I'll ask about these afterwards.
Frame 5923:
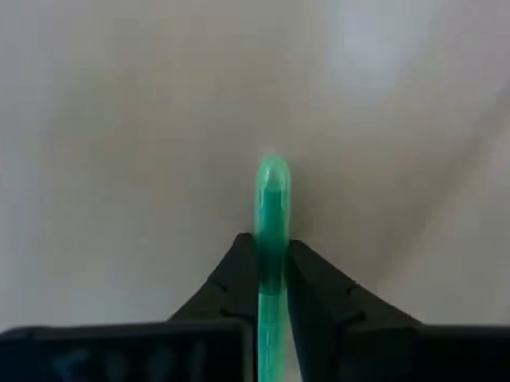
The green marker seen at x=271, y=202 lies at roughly 8.7 cm from the camera.
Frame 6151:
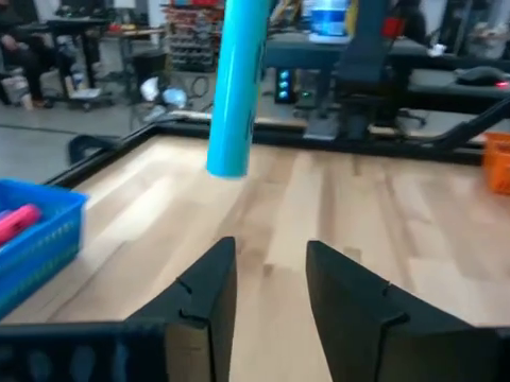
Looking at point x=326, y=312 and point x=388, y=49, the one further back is point x=388, y=49.
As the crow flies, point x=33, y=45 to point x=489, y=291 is 461.0 cm.
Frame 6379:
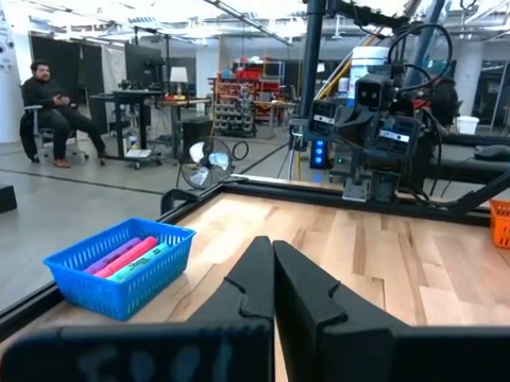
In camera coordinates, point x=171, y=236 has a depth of 41.5 cm.
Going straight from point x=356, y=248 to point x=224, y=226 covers 18.7 cm.
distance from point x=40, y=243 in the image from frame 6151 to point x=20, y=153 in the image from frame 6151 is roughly 288.6 cm
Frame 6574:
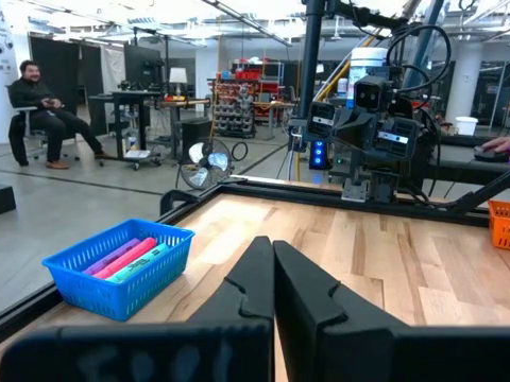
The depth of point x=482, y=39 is 307.8 cm.
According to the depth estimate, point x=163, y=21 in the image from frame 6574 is 351.1 cm from the camera.
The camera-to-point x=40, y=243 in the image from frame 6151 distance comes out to 26.6 cm.
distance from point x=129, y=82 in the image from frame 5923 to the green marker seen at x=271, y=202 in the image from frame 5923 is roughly 4.4 cm
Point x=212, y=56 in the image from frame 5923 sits 7.7 cm from the camera.
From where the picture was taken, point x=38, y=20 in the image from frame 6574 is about 351.4 cm away.
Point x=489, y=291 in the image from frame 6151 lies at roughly 29.4 cm from the camera.
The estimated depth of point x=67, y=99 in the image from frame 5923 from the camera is 8.0 cm.
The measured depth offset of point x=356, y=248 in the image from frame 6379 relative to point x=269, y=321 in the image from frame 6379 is 39.9 cm.
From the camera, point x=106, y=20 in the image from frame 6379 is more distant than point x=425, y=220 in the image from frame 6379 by 296.4 cm.
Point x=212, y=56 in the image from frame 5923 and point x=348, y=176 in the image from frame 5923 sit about 4.3 cm from each other.
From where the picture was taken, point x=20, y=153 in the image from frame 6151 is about 260.1 cm away.
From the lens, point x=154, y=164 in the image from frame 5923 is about 8.7 cm away.
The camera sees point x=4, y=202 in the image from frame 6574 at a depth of 217.3 cm.
